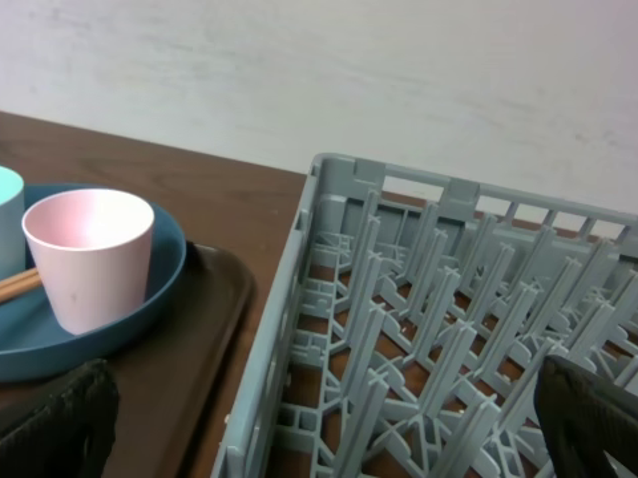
The distance from the fingertips to the pink cup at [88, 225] is 266 mm.
Measured sideways from the fingers, the position of the dark-blue plate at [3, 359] is 164 mm left.
Measured along the approach axis, the fingertips are short of the dark-blue plate by 103 mm.
